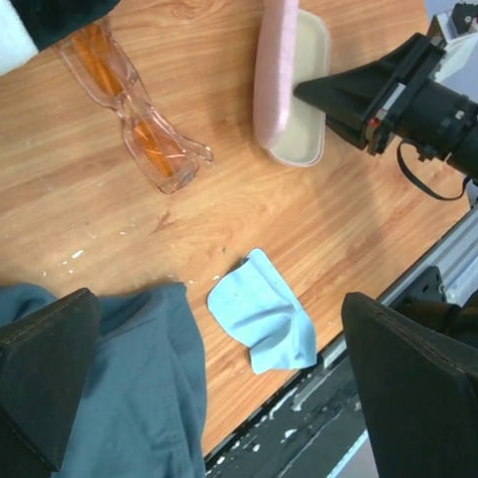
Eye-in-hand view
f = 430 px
<question>Horizontal alignment with the light-blue cloth at pixel 254,306 requires moving which way, left or right?
Options: left | right</question>
<answer>right</answer>
<question>After going 10 cm forward, am I still short of the light-blue cloth at pixel 254,306?
Options: No | Yes</question>
<answer>Yes</answer>
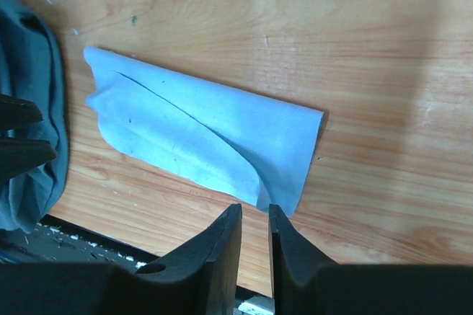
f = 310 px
<question>Horizontal alignment with the light-blue cloth at pixel 226,136 requires moving which way, left or right?
Options: right | left</question>
<answer>left</answer>
<question>After going 8 cm forward, am I still short of the light-blue cloth at pixel 226,136?
Options: Yes | No</question>
<answer>No</answer>
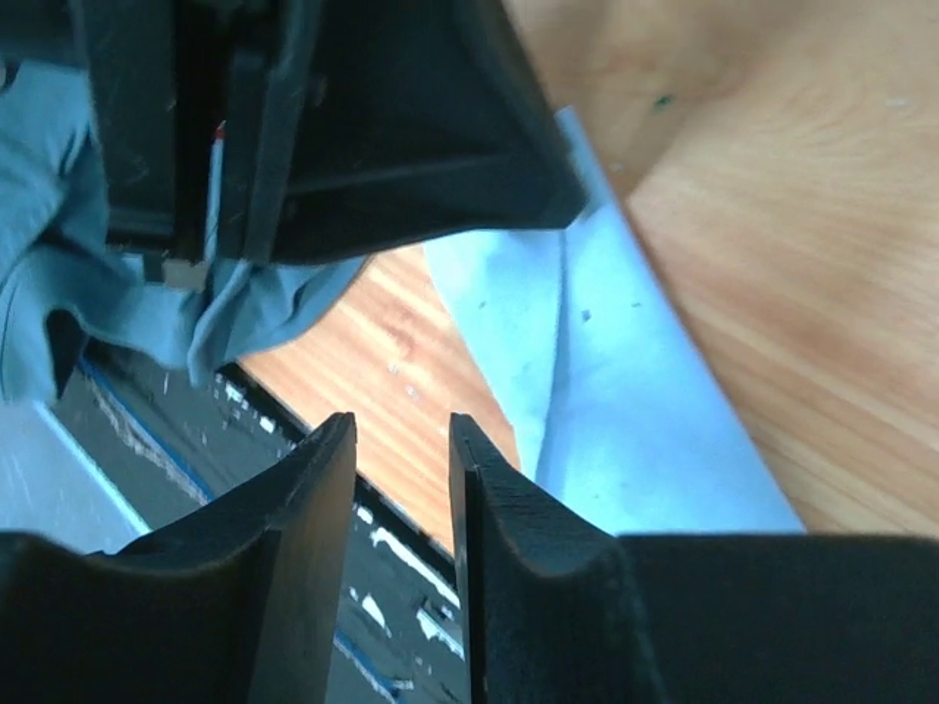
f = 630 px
<question>Horizontal alignment with the cloth at pixel 636,448 requires moving which way, left or right?
Options: right | left</question>
<answer>right</answer>
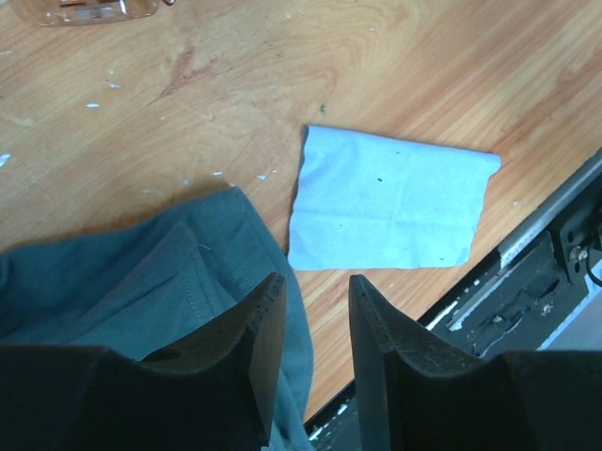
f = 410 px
<question>Horizontal alignment with the teal garment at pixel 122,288 requires moving which way, left or right?
Options: right | left</question>
<answer>left</answer>
